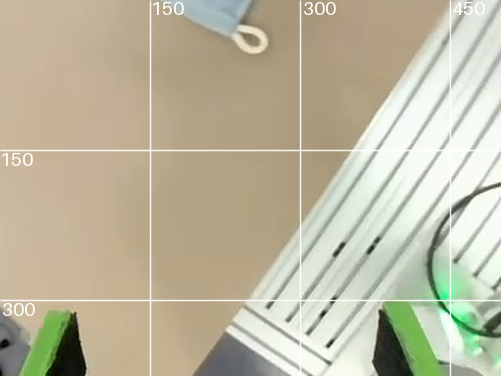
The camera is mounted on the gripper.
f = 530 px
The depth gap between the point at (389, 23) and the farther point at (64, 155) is 9.7 cm.
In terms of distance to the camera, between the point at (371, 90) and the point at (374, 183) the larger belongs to the point at (374, 183).
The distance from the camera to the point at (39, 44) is 50.5 cm.
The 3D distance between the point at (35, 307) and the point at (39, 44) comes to 29.4 cm.
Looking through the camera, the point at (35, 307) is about 56.5 cm away.
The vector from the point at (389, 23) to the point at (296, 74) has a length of 9.2 cm.
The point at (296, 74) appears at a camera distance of 45.0 cm.
